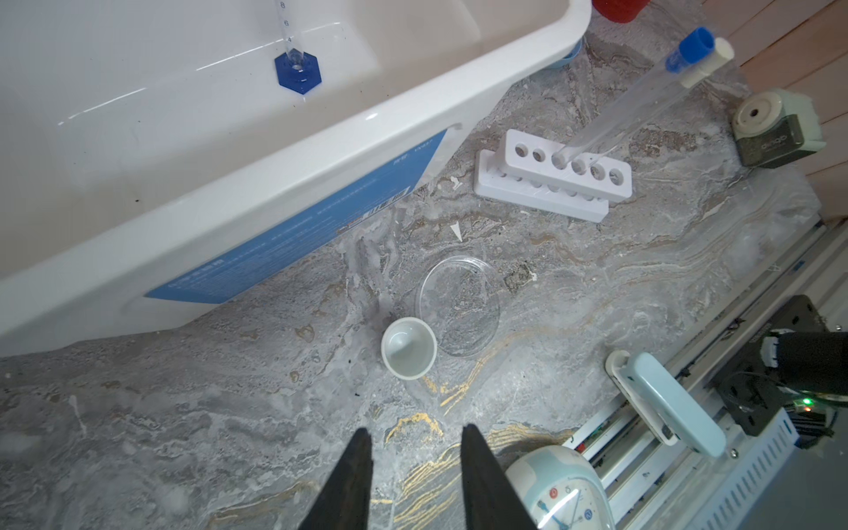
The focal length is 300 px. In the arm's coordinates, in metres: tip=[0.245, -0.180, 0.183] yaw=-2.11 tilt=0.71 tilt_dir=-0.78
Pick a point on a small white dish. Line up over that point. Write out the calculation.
Small white dish: at (409, 349)
Where the gripper would land: (371, 382)
Gap right in the image: about 0.031 m
Gap up in the image: about 0.026 m
Image right, in the arm's axes = (cos(yaw), sin(yaw)) = (cos(-2.11), sin(-2.11)) = (-0.513, -0.858)
Image up, in the arm's axes = (-sin(yaw), cos(yaw)) = (0.858, -0.513)
Move = gap right * image right + gap up * image up = 0.031 * (-0.513, -0.858) + 0.026 * (0.858, -0.513) = (0.006, -0.040) m
New position = tip + move = (0.245, -0.180) + (0.006, -0.040) = (0.251, -0.220) m
Distance to move = sqrt(0.006^2 + (-0.040)^2) = 0.040 m
Lined up before the move (within 0.02 m)? 0.040 >= 0.02, so no
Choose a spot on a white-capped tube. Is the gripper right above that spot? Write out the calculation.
White-capped tube: at (716, 55)
Where the gripper would land: (371, 382)
Gap right in the image: about 0.189 m
Gap up in the image: about 0.187 m
Image right, in the arm's axes = (cos(yaw), sin(yaw)) = (cos(-2.11), sin(-2.11)) = (-0.513, -0.858)
Image up, in the arm's axes = (-sin(yaw), cos(yaw)) = (0.858, -0.513)
Move = gap right * image right + gap up * image up = 0.189 * (-0.513, -0.858) + 0.187 * (0.858, -0.513) = (0.063, -0.258) m
New position = tip + move = (0.245, -0.180) + (0.063, -0.258) = (0.308, -0.438) m
Distance to move = sqrt(0.063^2 + (-0.258)^2) = 0.266 m
Lined up (within 0.02 m)? 0.266 >= 0.02, so no
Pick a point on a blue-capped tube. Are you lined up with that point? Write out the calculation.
Blue-capped tube: at (692, 45)
Where the gripper would land: (371, 382)
Gap right in the image: about 0.175 m
Gap up in the image: about 0.193 m
Image right, in the arm's axes = (cos(yaw), sin(yaw)) = (cos(-2.11), sin(-2.11)) = (-0.513, -0.858)
Image up, in the arm's axes = (-sin(yaw), cos(yaw)) = (0.858, -0.513)
Move = gap right * image right + gap up * image up = 0.175 * (-0.513, -0.858) + 0.193 * (0.858, -0.513) = (0.076, -0.249) m
New position = tip + move = (0.245, -0.180) + (0.076, -0.249) = (0.321, -0.429) m
Distance to move = sqrt(0.076^2 + (-0.249)^2) = 0.260 m
Lined up (within 0.02 m)? 0.260 >= 0.02, so no
